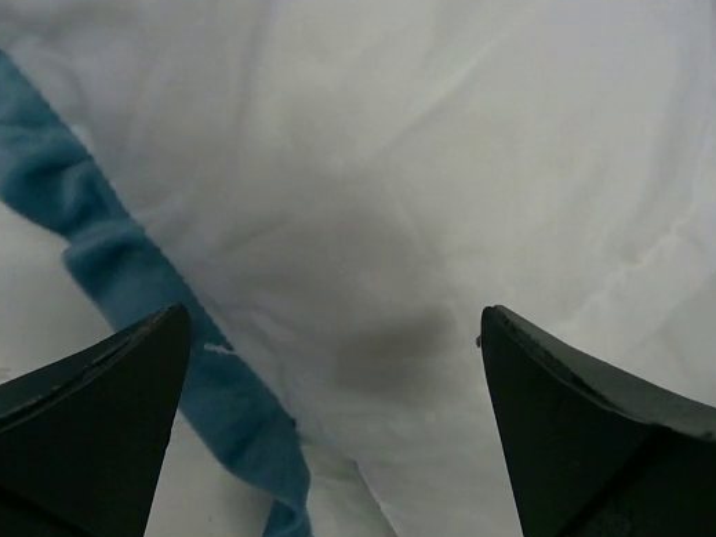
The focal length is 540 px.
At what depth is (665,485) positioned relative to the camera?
6.2 centimetres

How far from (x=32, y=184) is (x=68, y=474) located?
0.183 m

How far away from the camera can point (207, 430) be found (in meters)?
0.258

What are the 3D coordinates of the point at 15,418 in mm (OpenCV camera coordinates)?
(-48, 21, 76)

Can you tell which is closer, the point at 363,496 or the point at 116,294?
the point at 116,294

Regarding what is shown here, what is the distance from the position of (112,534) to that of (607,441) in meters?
0.090

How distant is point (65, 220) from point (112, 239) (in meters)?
0.022

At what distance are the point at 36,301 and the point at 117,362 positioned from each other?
213 mm

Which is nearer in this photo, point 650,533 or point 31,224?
point 650,533

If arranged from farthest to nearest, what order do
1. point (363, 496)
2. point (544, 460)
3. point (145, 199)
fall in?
point (363, 496), point (145, 199), point (544, 460)

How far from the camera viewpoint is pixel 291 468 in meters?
0.277

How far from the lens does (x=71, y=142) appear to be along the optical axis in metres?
0.236

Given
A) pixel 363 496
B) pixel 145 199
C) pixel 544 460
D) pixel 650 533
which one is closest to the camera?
pixel 650 533

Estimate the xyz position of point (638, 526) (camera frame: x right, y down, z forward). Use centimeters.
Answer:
(3.5, 3.3, 6.9)

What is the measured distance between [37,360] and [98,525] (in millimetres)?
220

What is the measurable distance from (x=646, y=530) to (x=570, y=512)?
0.024 m

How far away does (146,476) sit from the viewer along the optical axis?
4.73 inches

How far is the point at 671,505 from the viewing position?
2.43 inches

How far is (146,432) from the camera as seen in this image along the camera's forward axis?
12.0 cm

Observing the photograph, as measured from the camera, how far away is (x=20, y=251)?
10.82 inches

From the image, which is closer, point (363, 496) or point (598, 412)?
point (598, 412)

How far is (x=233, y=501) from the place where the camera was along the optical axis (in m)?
0.334

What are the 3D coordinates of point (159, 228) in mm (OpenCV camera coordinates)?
(-90, -18, 245)
